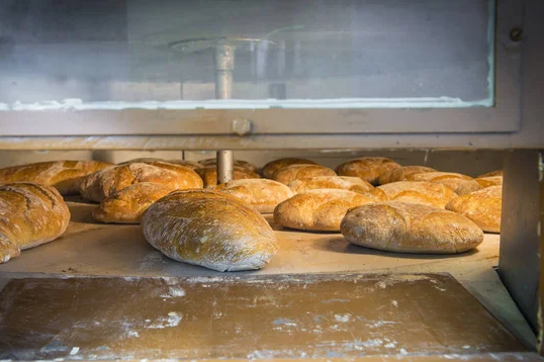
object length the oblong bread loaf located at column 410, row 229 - 0.24 meters
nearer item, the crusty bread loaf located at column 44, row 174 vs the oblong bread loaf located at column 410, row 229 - the oblong bread loaf
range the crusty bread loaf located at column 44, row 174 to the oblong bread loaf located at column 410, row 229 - 1.10 meters
